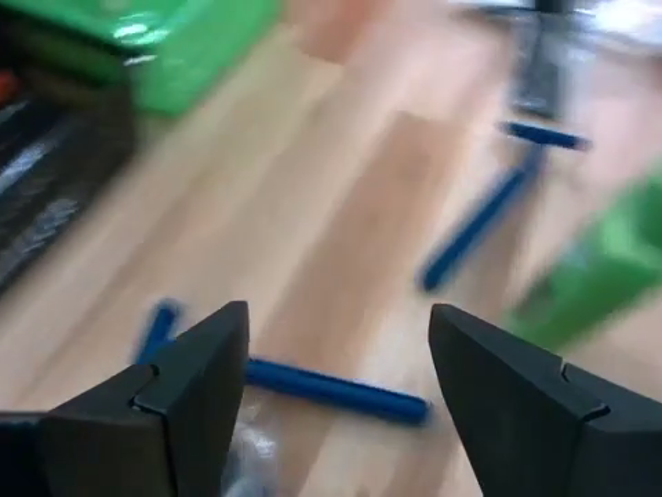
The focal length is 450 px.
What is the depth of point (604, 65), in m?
0.278
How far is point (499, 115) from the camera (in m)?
0.257
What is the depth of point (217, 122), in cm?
25.5
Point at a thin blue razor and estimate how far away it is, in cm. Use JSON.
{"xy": [333, 391], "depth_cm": 17.0}
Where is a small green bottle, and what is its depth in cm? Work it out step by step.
Pixel: (622, 249)
Edges: (598, 213), (659, 286)
Span in pixels = √((659 − 598)² + (286 − 213)²) = 95 px
Physical span ≈ 2.5 cm
Depth = focal length × physical span / span in pixels = 450 × 2.5 / 95 = 11.8 cm
